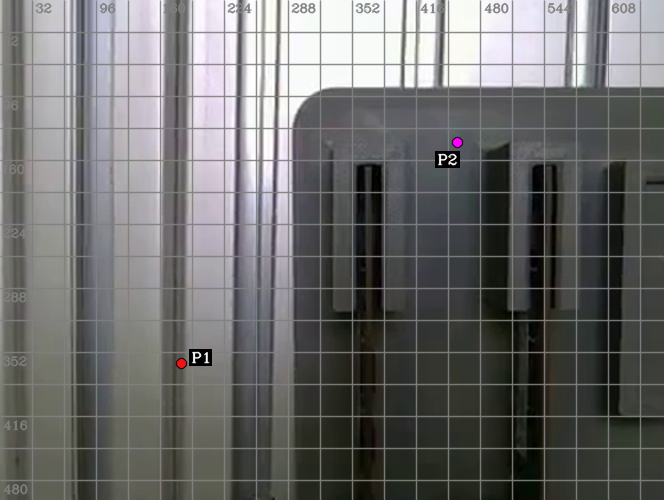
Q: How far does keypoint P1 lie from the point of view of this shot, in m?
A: 0.19 metres from the camera.
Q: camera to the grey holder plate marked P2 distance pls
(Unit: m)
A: 0.18 metres or so.
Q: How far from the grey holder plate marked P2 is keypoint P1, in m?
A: It comes to 0.08 metres.
